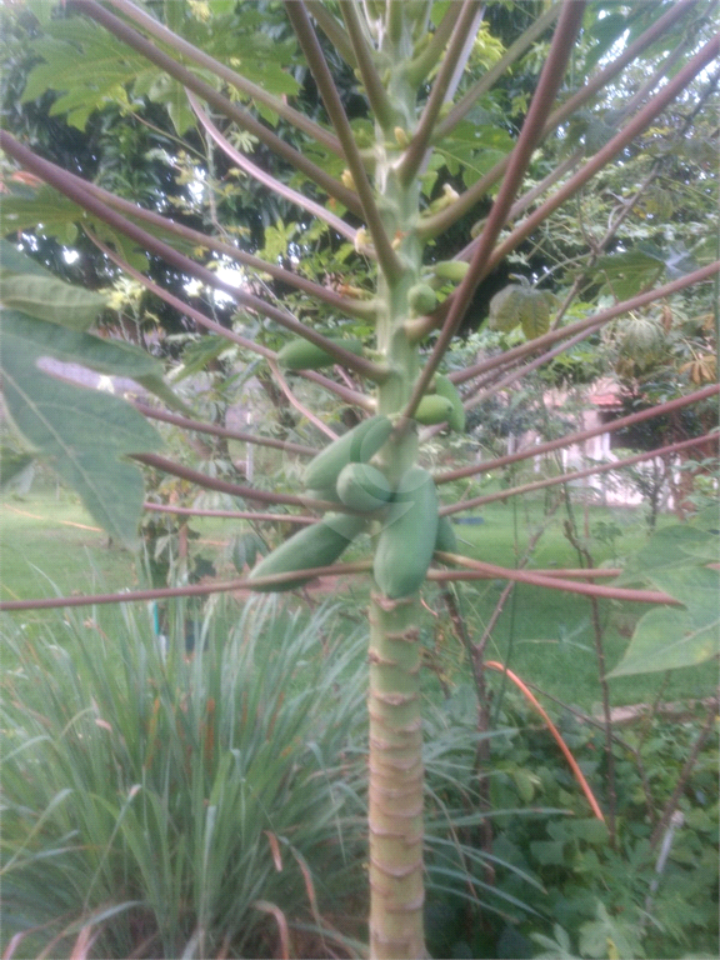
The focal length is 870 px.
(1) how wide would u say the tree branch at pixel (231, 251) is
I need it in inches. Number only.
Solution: 0.7
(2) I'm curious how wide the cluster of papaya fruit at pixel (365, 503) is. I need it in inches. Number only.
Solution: 11.4
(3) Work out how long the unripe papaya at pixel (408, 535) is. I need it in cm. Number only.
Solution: 18.6
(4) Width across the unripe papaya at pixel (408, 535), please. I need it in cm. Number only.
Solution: 7.4
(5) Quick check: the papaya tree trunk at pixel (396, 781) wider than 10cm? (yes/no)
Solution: no
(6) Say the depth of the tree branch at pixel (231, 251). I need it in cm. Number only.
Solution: 129.3
